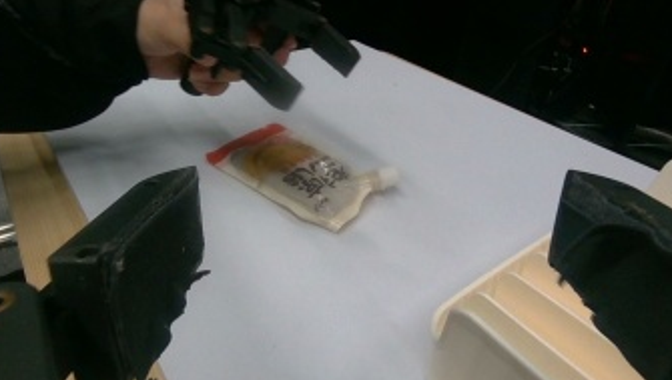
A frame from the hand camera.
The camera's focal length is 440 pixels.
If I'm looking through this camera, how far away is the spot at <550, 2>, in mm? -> approximately 1434 millimetres
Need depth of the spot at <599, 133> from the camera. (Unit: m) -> approximately 1.93 metres
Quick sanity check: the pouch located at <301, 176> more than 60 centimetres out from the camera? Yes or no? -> no
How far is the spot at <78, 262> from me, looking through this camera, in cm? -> approximately 6 centimetres
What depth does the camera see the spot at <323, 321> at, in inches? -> approximately 11 inches
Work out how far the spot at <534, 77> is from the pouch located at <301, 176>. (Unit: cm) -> approximately 158 centimetres
